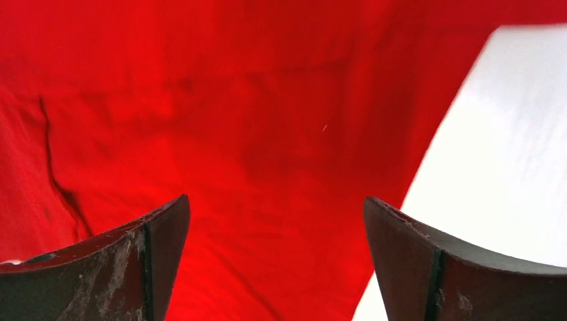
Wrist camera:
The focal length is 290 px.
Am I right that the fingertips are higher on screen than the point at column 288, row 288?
yes
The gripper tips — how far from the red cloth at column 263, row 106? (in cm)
approximately 6.9cm
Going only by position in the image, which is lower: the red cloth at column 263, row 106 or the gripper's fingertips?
the gripper's fingertips
